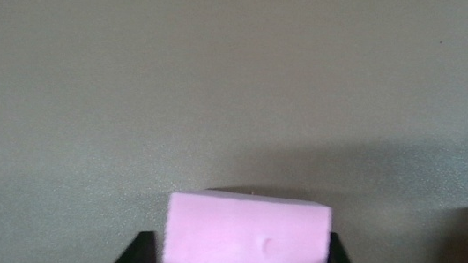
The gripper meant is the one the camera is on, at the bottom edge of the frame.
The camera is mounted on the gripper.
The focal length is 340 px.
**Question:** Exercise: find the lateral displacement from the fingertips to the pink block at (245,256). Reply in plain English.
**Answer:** Something like 0.5 cm right.

